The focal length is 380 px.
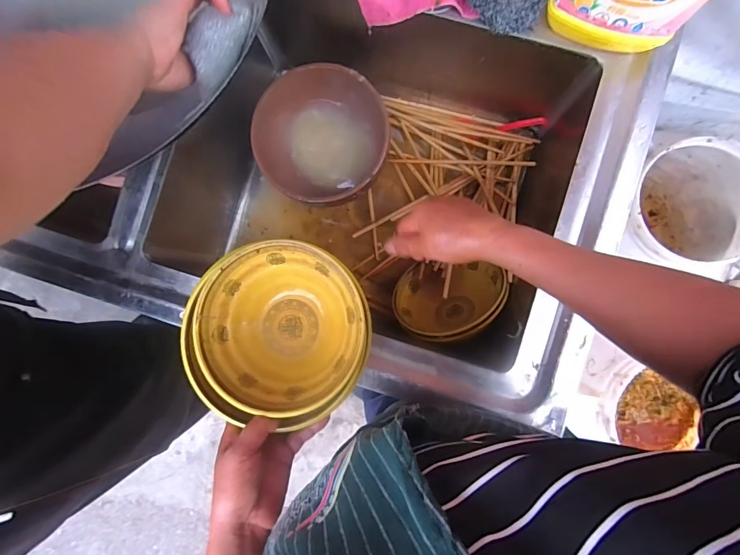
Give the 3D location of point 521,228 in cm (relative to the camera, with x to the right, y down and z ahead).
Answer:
(13.3, -4.2, 33.1)

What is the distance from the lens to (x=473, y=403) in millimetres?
457

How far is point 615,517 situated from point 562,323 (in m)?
0.360

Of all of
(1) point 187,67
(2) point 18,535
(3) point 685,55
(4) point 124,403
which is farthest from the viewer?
(3) point 685,55

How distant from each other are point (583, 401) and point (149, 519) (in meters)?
1.373

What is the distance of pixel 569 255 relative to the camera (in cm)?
30.8

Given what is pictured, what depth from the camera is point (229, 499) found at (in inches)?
12.94

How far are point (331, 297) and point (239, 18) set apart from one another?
0.917ft

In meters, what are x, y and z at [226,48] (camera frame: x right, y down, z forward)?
(-0.133, -0.213, 0.352)

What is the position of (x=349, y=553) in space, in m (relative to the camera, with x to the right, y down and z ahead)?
(-0.009, 0.122, 0.168)

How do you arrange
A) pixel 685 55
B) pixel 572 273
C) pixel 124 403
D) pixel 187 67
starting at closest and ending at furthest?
1. pixel 572 273
2. pixel 187 67
3. pixel 124 403
4. pixel 685 55

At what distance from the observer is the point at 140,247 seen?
49.3 cm

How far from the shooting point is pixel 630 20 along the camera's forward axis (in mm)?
401

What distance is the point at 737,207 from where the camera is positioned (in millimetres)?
809

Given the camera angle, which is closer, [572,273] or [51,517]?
[572,273]

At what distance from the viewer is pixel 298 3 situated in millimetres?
635

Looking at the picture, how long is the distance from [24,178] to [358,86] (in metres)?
0.526

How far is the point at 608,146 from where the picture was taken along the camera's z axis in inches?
17.83

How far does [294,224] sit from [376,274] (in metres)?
0.183

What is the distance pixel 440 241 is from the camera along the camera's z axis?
14.16 inches

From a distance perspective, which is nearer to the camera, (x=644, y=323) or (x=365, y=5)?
(x=644, y=323)

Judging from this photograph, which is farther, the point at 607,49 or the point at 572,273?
the point at 607,49

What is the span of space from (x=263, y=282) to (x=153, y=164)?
0.774 ft
